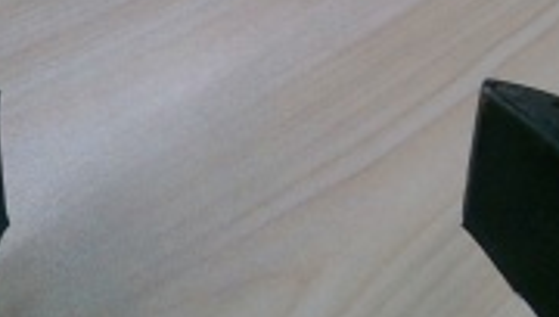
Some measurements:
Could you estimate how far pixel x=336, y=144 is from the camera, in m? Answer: approximately 0.16 m
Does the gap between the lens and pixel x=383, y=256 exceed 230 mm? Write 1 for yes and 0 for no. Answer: 0
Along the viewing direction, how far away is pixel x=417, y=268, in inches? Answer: approximately 6 in
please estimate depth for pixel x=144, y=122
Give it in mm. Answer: approximately 147 mm
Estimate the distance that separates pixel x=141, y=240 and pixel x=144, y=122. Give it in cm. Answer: approximately 3 cm
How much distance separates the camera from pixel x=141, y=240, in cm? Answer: approximately 14 cm
